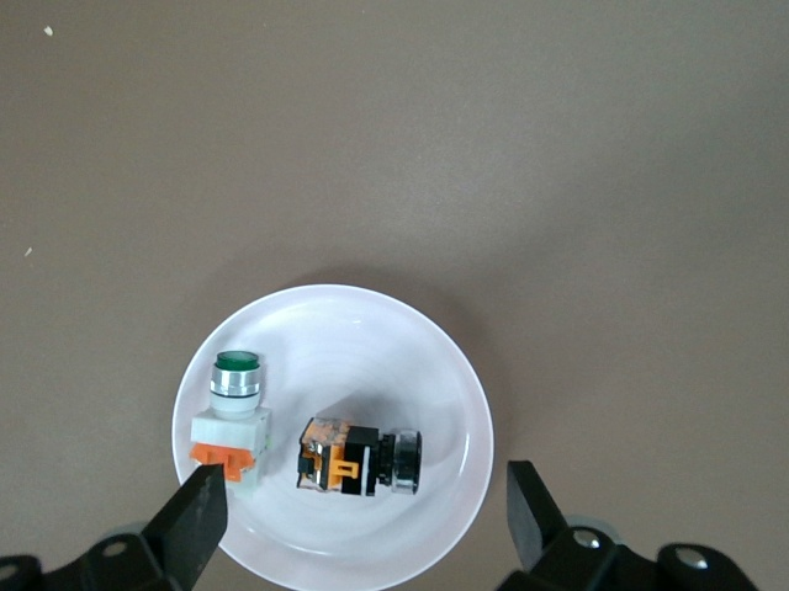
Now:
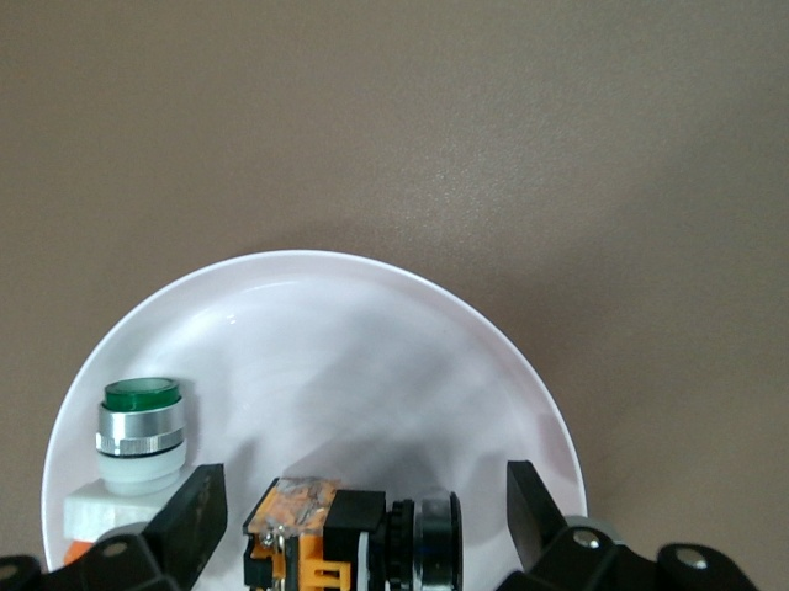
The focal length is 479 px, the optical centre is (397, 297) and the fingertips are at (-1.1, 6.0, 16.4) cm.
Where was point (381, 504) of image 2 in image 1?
[376, 434]
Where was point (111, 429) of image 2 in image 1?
[220, 379]
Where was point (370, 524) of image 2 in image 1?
[371, 443]
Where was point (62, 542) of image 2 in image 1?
[189, 443]
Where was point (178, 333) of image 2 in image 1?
[258, 325]
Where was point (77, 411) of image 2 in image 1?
[198, 367]
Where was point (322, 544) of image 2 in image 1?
[343, 452]
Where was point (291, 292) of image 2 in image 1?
[328, 307]
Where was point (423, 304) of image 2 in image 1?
[408, 320]
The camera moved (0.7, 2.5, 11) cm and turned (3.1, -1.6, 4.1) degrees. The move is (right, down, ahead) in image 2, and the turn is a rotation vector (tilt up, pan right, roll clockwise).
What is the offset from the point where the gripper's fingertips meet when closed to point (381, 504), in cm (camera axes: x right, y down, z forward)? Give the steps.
Same point in image 1: (376, 434)
Lens distortion: small
Corrected for the turn = (376, 434) rotated by (-3.1, 1.6, -4.1) degrees = (400, 463)
Disparity in y = 463 - 504 = -41 px
Pixels from centre = 463 - 297 = 166 px
Depth = (focal length * move down - pixels from centre * move ahead) / disparity = (479 * 2.5 - 166 * 11) / (-41) = (1197.5 - 1826) / (-41) = -628.5 / (-41) = 15.3 cm
Right of the camera = (x - centre x) * depth / focal length = (381 - 397) * 15.3 / 479 = -0.5 cm
Down from the camera = (y - centre y) * depth / focal length = (504 - 297) * 15.3 / 479 = 6.6 cm
From the fingertips = (right, down, depth) - fingertips = (-0.5, 6.6, 15.3) - (-1.1, 6.0, 16.4) = (0.6, 0.6, -1.1) cm
Would the fingertips close on that exact spot? yes
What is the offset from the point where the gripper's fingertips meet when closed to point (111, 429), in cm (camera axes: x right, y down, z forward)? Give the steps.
Same point in image 1: (220, 379)
Lens distortion: small
Corrected for the turn = (220, 379) rotated by (-3.1, 1.6, -4.1) degrees = (240, 417)
Disparity in x = 240 - 111 = 129 px
Pixels from centre = 240 - 397 = -157 px
Depth = (focal length * move right - pixels from centre * move ahead) / disparity = (479 * 0.7 - (-157) * 11) / 129 = (335.3 - (-1727)) / 129 = 2062.3 / 129 = 16.0 cm
Right of the camera: about -9.7 cm
Down from the camera: about 4.5 cm
From the fingertips = (right, down, depth) - fingertips = (-9.7, 4.5, 16.0) - (-1.1, 6.0, 16.4) = (-8.6, -1.5, -0.4) cm
Would the fingertips close on that exact spot? no
